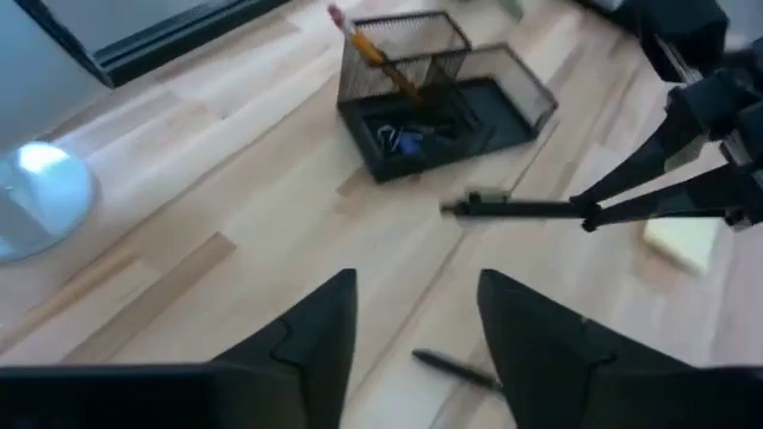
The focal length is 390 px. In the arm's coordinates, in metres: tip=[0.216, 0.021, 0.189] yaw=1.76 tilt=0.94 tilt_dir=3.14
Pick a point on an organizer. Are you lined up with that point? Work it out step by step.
Organizer: at (396, 141)
Where the gripper would land if lowered straight down: (330, 392)
Error right in the image ≈ 0.044 m
Error up in the image ≈ 0.223 m
Image right, in the arm's axes = (cos(yaw), sin(yaw)) = (cos(1.76), sin(1.76)) = (-0.188, 0.982)
Image up, in the arm's axes = (-sin(yaw), cos(yaw)) = (-0.982, -0.188)
Move = error right * image right + error up * image up = 0.044 * (-0.188, 0.982) + 0.223 * (-0.982, -0.188) = (-0.227, 0.001) m
New position = tip + move = (0.216, 0.021) + (-0.227, 0.001) = (-0.011, 0.022) m
Distance to move = sqrt((-0.227)^2 + 0.001^2) = 0.227 m
Lined up (within 0.02 m)? 0.227 >= 0.02, so no
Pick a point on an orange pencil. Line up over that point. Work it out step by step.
Orange pencil: at (372, 54)
Where the gripper would land if lowered straight down: (330, 392)
Error right in the image ≈ 0.004 m
Error up in the image ≈ 0.251 m
Image right, in the arm's axes = (cos(yaw), sin(yaw)) = (cos(1.76), sin(1.76)) = (-0.188, 0.982)
Image up, in the arm's axes = (-sin(yaw), cos(yaw)) = (-0.982, -0.188)
Move = error right * image right + error up * image up = 0.004 * (-0.188, 0.982) + 0.251 * (-0.982, -0.188) = (-0.247, -0.043) m
New position = tip + move = (0.216, 0.021) + (-0.247, -0.043) = (-0.031, -0.022) m
Distance to move = sqrt((-0.247)^2 + (-0.043)^2) = 0.251 m
Already lined up (within 0.02 m)? 0.251 >= 0.02, so no
